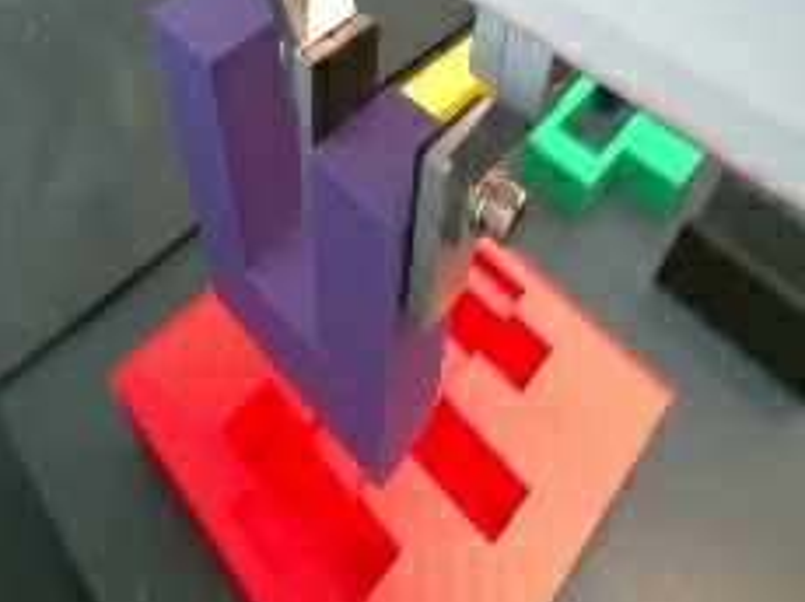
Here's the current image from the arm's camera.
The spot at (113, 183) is 43 mm above the table.
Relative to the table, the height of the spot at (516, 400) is 53 mm.
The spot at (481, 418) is 53 mm above the table.
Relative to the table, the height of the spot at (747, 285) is 39 mm.
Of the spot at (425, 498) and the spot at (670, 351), the spot at (425, 498) is higher.
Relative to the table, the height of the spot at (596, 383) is 53 mm.
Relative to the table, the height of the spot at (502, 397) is 53 mm.
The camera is 312 mm above the table.
